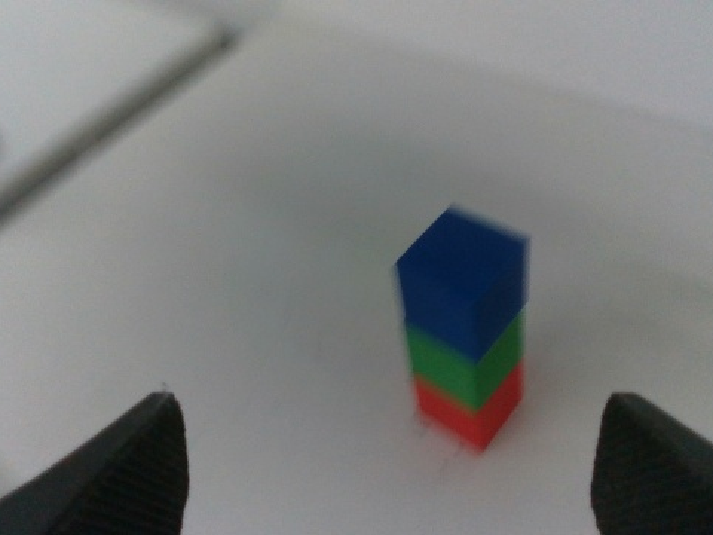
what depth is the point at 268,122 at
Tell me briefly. Somewhere near 27.6 inches.
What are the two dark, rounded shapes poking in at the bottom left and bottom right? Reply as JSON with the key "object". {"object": "gripper fingers"}
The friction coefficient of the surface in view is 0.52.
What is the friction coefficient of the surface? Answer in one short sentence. The surface's friction coefficient is 0.52.
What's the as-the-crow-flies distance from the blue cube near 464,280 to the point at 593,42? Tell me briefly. Approximately 15.1 inches.
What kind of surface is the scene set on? A plain, pale white surface
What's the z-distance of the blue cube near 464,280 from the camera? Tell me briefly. Maybe 13.0 inches.
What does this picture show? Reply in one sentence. A blue cube, a green cube and a red cube are stacked in a small tower on a pale surface, with two dark gripper fingers at the lower edges of the view.
